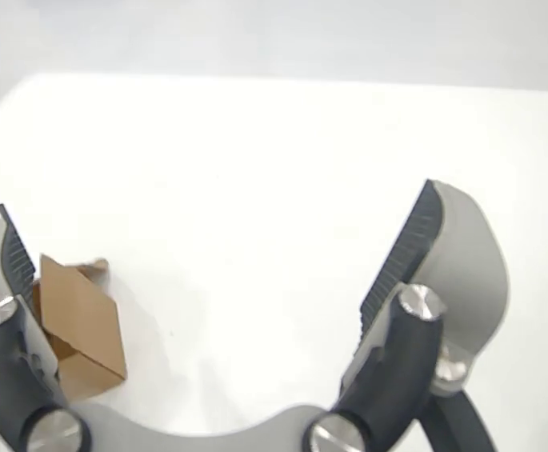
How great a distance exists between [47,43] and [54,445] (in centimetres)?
286.1

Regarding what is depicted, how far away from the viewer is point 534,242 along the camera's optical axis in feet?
1.209

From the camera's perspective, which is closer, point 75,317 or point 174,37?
point 75,317

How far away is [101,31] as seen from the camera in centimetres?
214.6

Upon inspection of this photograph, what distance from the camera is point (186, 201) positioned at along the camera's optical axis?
437 mm

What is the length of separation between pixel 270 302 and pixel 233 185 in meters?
0.145

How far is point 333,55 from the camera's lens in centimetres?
166.4

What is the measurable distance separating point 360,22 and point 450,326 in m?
1.965

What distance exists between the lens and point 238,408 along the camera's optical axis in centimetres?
31.8

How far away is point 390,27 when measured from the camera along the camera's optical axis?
1.709 m

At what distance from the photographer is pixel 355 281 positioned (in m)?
0.366

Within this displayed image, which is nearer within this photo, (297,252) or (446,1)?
(297,252)

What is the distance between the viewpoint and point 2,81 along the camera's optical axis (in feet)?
6.581

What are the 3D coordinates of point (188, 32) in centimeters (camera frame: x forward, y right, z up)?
(196.2, -44.0, 107.5)

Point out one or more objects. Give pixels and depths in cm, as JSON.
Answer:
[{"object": "carton", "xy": [84, 330], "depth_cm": 29.6}]

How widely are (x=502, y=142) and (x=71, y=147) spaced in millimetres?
532

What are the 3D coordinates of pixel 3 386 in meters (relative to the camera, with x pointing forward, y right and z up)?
(0.065, -0.049, -0.030)

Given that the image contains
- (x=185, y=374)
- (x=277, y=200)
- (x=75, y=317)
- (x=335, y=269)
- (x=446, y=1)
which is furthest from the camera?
(x=446, y=1)
